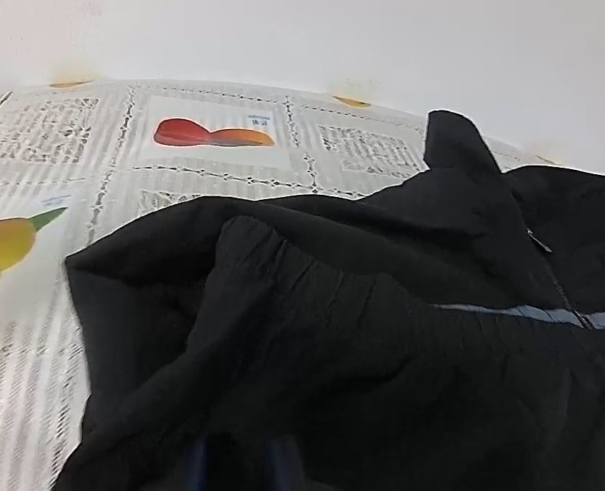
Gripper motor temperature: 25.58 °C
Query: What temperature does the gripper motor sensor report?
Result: The gripper motor sensor reports 25.58 °C.
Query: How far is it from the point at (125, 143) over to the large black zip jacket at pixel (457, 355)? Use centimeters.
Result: 23.2 cm
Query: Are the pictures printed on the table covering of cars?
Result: No, the printed pictures look like fruit, not cars.
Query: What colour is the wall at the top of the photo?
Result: The wall is white.
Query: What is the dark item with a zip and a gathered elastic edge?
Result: A piece of clothing, likely a jacket
